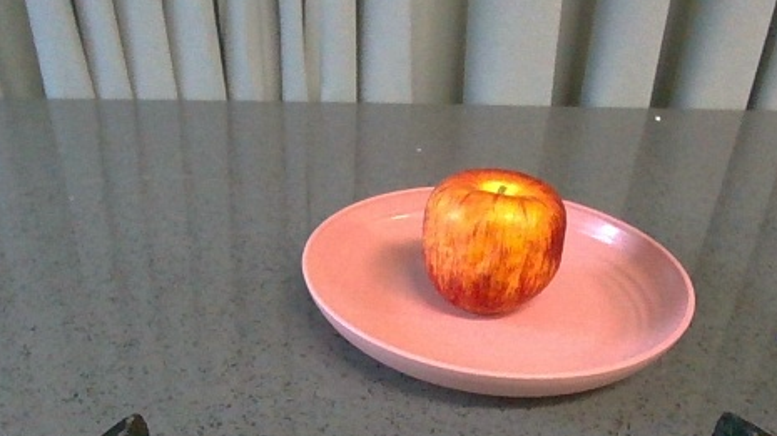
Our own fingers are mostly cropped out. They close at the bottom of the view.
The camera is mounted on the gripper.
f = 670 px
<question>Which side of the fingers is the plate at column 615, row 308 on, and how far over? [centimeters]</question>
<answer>right 12.3 centimeters</answer>
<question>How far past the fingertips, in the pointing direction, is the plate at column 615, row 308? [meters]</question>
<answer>0.213 meters</answer>
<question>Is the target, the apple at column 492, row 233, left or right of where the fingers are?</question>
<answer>right</answer>
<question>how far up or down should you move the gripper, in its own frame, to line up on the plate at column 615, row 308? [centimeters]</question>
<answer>down 11.3 centimeters</answer>
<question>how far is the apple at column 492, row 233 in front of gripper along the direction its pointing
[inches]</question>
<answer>7.6 inches</answer>
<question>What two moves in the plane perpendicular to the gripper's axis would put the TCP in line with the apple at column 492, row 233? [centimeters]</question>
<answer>right 5.0 centimeters, down 6.1 centimeters</answer>
